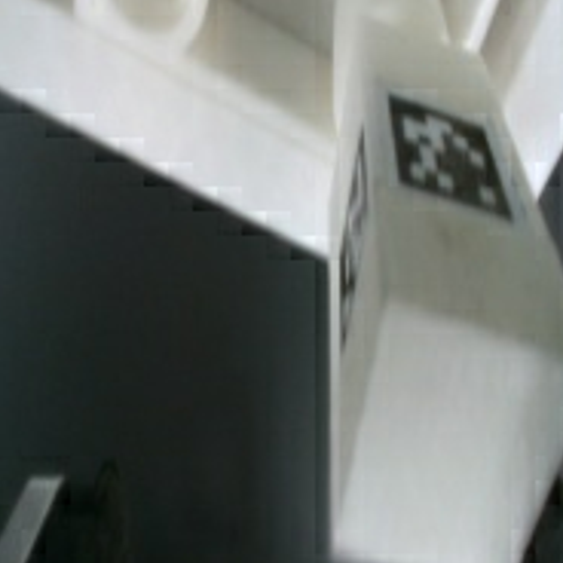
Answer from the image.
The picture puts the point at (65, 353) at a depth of 24.5 centimetres.
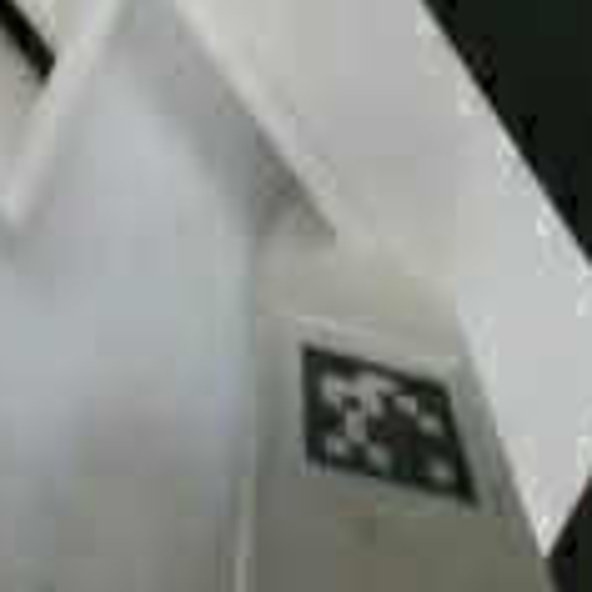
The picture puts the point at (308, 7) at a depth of 12.2 centimetres.
